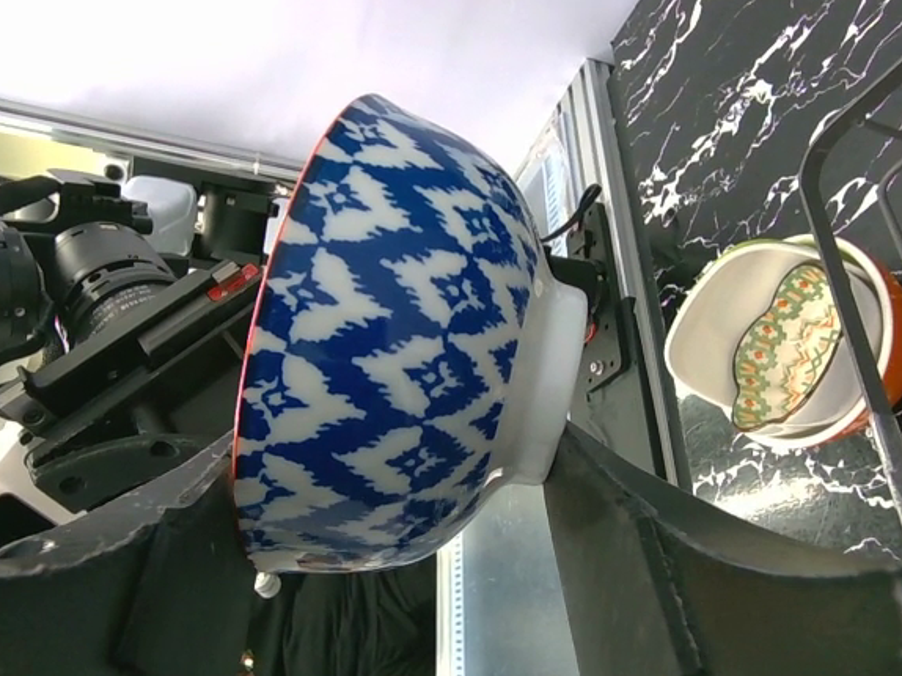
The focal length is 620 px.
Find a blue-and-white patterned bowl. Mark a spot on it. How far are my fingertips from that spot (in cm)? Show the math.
Where the fingertips would meet: pixel (409, 421), depth ~ 14.9 cm
Blue-and-white patterned bowl: pixel (401, 393), depth ~ 10.5 cm
Forward = object depth - fingertip depth = 10.5 - 14.9 = -4.4 cm
Right of the fingertips ~ -0.1 cm
Down from the fingertips ~ -1.0 cm
Total distance = sqrt(forward**2 + right**2 + down**2) = sqrt((-4.4)**2 + (-0.1)**2 + (-1.0)**2) = 4.5 cm
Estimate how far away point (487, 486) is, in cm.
13.1
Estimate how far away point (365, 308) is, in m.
0.102
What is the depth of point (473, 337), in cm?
10.9
